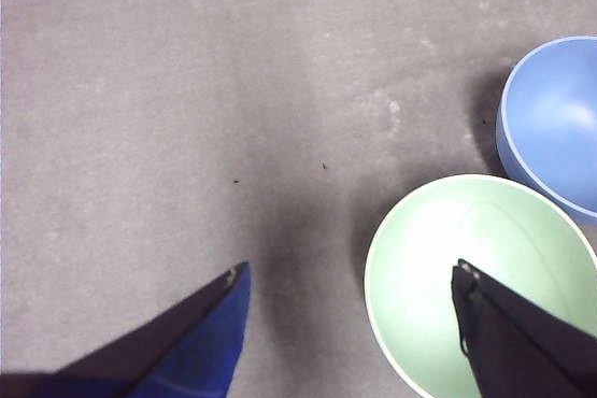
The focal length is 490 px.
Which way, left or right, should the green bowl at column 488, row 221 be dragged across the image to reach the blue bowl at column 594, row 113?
right
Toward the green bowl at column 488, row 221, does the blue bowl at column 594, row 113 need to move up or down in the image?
down
